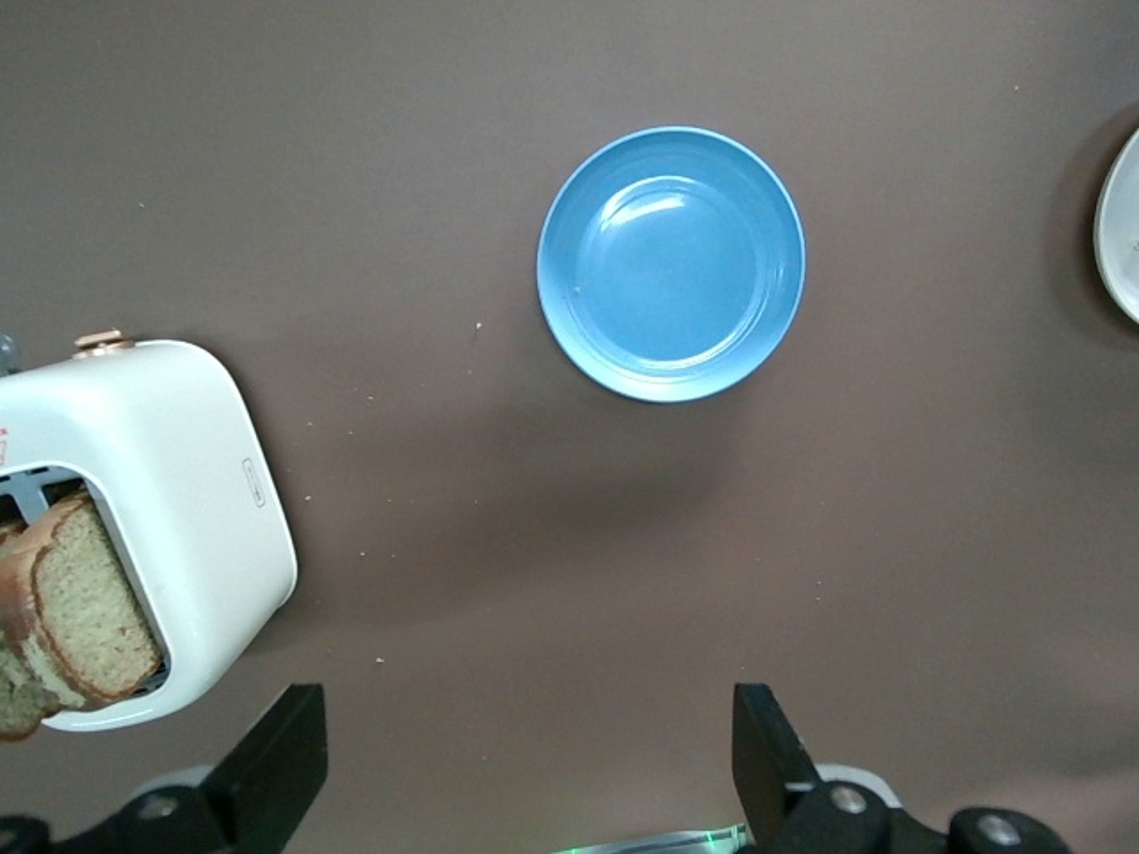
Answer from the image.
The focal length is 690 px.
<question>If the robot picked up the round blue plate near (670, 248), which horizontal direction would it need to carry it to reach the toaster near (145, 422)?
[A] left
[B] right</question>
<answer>[A] left</answer>
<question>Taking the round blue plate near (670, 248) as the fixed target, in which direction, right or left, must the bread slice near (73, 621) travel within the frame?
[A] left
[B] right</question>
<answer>[B] right</answer>
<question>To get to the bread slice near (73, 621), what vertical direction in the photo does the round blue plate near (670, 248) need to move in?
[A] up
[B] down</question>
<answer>[B] down</answer>
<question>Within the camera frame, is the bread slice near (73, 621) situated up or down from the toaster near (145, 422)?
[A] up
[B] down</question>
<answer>[B] down</answer>
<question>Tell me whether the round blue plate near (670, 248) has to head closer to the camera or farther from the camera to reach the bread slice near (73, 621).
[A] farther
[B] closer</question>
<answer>[B] closer</answer>
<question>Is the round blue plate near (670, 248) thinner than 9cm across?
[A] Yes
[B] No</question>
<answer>[B] No</answer>
